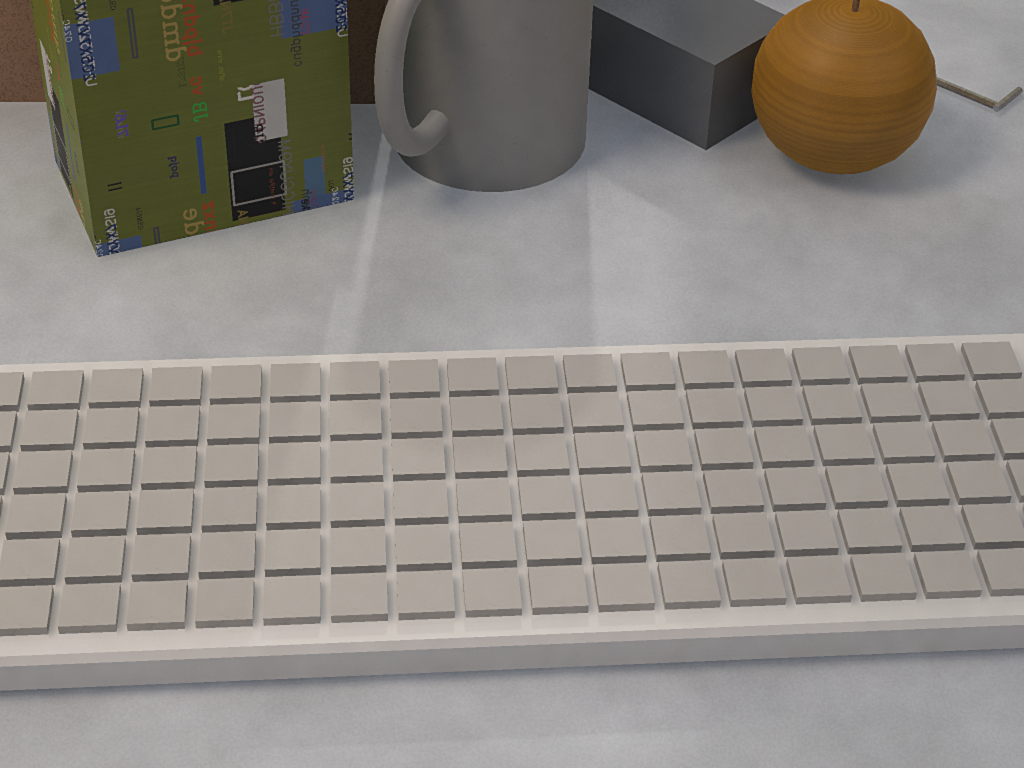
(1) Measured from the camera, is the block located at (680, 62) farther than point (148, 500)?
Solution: Yes
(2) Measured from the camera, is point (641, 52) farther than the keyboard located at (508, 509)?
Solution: Yes
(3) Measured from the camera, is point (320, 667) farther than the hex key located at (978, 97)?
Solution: No
